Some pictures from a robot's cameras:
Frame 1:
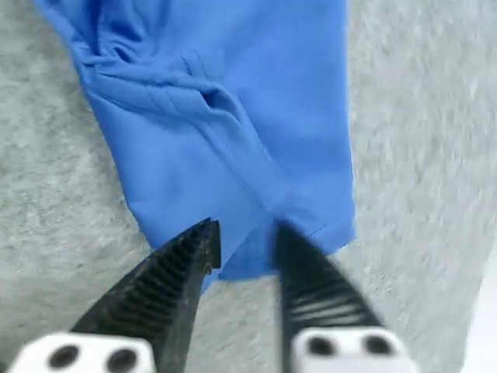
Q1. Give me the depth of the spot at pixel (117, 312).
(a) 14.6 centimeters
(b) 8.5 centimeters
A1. b

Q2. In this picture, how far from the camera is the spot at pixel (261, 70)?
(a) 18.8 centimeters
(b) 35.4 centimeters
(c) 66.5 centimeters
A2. a

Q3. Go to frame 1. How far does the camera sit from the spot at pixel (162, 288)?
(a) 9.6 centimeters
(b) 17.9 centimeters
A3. a

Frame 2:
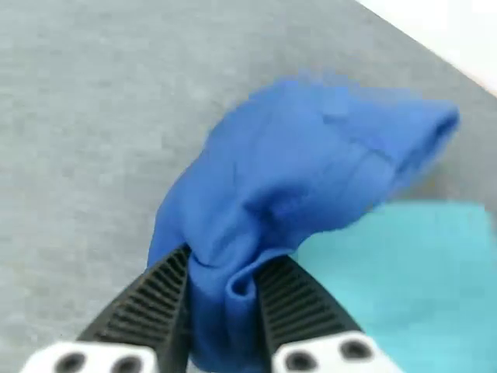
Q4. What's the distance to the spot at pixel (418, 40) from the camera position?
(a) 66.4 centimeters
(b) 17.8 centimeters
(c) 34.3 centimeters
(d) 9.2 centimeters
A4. c

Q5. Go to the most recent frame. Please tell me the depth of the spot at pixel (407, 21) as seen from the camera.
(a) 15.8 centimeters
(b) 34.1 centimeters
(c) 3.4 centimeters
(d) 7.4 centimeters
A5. b

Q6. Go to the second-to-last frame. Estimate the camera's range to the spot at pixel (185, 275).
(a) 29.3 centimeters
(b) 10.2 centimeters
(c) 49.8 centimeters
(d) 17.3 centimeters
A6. b

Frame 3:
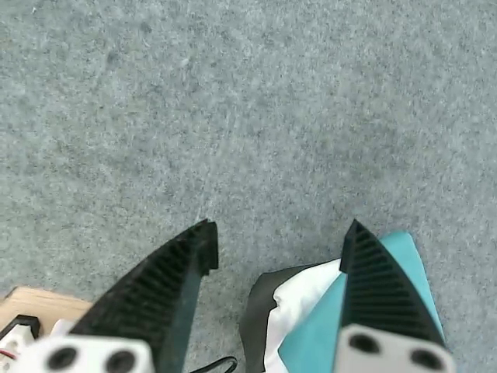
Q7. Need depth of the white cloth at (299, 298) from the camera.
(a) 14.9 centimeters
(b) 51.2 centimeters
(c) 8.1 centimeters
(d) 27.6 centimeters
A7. d

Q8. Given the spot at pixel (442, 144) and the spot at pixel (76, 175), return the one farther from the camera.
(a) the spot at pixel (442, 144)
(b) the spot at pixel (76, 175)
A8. a

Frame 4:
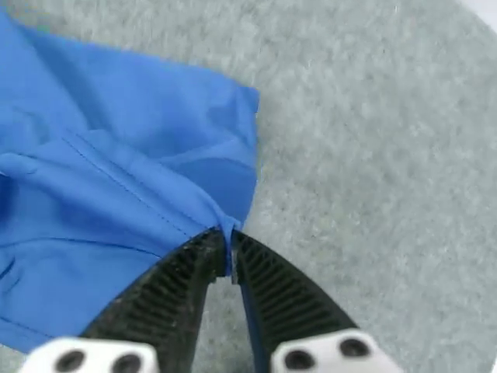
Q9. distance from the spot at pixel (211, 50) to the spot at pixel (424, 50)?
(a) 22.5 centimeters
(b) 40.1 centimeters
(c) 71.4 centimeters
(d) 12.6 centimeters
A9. a

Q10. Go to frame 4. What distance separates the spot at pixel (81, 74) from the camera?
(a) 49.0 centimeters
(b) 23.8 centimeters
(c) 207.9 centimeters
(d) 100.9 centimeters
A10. b

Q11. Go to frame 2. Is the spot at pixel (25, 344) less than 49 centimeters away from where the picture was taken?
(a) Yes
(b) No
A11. a

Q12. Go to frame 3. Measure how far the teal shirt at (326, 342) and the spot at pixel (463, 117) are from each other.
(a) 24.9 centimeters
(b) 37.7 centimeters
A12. a

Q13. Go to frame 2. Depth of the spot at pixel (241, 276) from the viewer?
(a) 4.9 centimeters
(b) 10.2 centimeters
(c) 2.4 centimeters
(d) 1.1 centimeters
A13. b

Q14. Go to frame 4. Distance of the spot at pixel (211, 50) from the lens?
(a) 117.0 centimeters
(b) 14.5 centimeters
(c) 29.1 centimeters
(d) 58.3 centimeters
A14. c

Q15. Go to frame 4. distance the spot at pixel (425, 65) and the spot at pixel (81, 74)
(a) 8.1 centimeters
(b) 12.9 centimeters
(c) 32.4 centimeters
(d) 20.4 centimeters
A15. c

